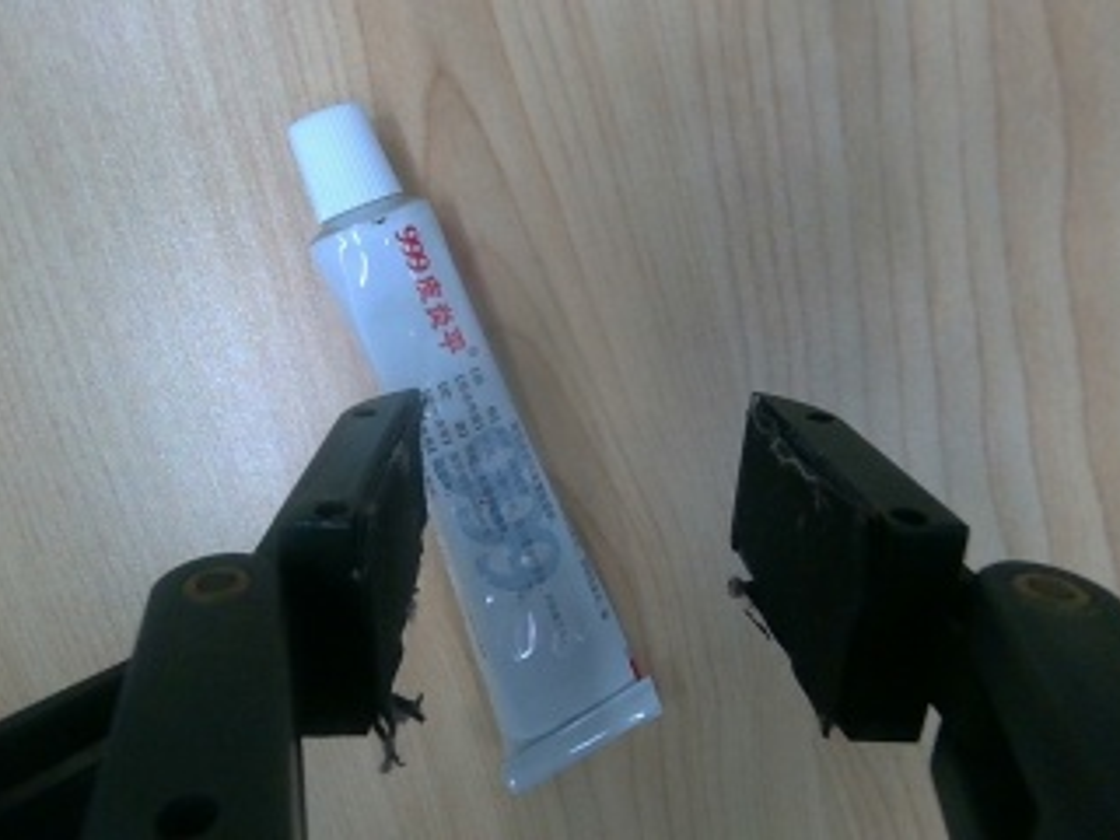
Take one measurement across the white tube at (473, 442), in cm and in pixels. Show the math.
Physical size ~ 12.5 cm
Edges: (348, 103), (588, 753)
Apparent size = sqrt((588 - 348)**2 + (753 - 103)**2) = 693 px
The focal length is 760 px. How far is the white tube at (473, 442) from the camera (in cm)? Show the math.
Depth = focal length * physical size / apparent size = 760 * 12.5 / 693 = 13.7 cm
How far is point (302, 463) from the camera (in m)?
0.14
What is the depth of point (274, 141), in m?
0.14
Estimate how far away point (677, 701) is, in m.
0.16
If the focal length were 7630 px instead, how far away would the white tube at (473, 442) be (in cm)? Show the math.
Depth = focal length * physical size / apparent size = 7630 * 12.5 / 693 = 137.6 cm
